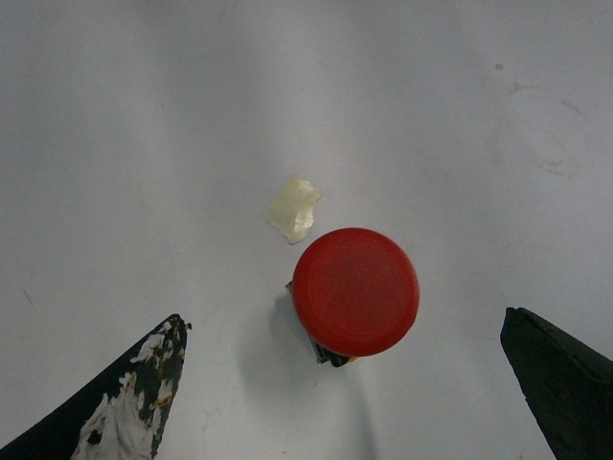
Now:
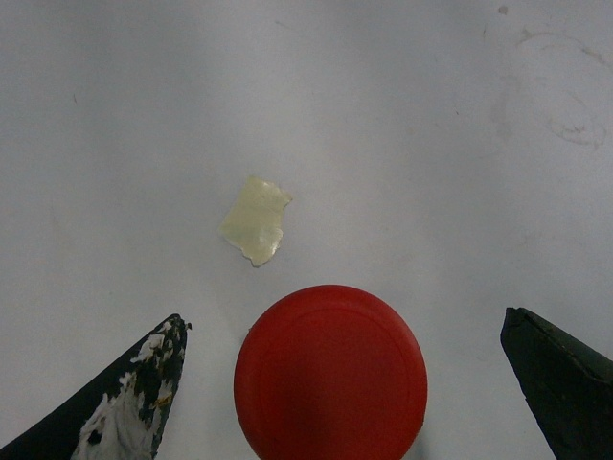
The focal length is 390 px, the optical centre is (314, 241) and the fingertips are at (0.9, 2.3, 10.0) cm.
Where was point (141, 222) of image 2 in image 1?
[205, 204]
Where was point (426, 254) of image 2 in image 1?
[426, 248]
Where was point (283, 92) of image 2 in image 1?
[322, 115]
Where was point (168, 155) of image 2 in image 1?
[229, 156]
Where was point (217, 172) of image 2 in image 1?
[266, 171]
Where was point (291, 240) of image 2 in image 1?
[320, 226]
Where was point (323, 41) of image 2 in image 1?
[354, 79]
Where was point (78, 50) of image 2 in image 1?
[166, 72]
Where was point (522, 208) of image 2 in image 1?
[507, 220]
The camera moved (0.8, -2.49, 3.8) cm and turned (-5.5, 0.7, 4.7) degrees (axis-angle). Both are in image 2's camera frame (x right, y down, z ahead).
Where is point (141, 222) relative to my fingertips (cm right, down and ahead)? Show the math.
Same point in image 1: (205, 204)
Lens distortion: small
With the camera's turn undone = (205, 204) rotated by (5.5, -0.7, -4.7) degrees = (194, 175)
Shift in x = 194 − 141 = 53 px
Pixels from centre = 194 − 314 = -120 px
Depth = (focal length × move right − pixels from centre × move ahead) ÷ shift = (390 × 0.8 − (-120) × 3.8) ÷ 53 = (312 − (-456)) ÷ 53 = 768 ÷ 53 = 14.5 cm
Right of the camera = (x − centre x) × depth ÷ focal length = (141 − 314) × 14.5 ÷ 390 = -6.4 cm
Down from the camera = (y − centre y) × depth ÷ focal length = (222 − 241) × 14.5 ÷ 390 = -0.7 cm
From the fingertips = (right, down, depth) − fingertips = (-6.4, -0.7, 14.5) − (0.9, 2.3, 10.0) = (-7.3, -3.0, 4.5) cm
Between the fingers? no
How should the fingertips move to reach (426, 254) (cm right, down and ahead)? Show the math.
Same point in image 1: (426, 248)
Lens distortion: small
With the camera's turn undone = (426, 248) rotated by (5.5, -0.7, -4.7) degrees = (420, 202)
Shift in y = 202 − 254 = -52 px
Pixels from centre = 202 − 241 = -39 px
Depth = (focal length × move down − pixels from centre × move ahead) ÷ shift = (390 × (-2.49) − (-39) × 3.8) ÷ (-52) = (-971.1 − (-148.2)) ÷ (-52) = -822.9 ÷ (-52) = 15.8 cm
Right of the camera = (x − centre x) × depth ÷ focal length = (426 − 314) × 15.8 ÷ 390 = 4.5 cm
Down from the camera = (y − centre y) × depth ÷ focal length = (254 − 241) × 15.8 ÷ 390 = 0.5 cm
From the fingertips = (right, down, depth) − fingertips = (4.5, 0.5, 15.8) − (0.9, 2.3, 10.0) = (3.6, -1.8, 5.8) cm
Between the fingers? no
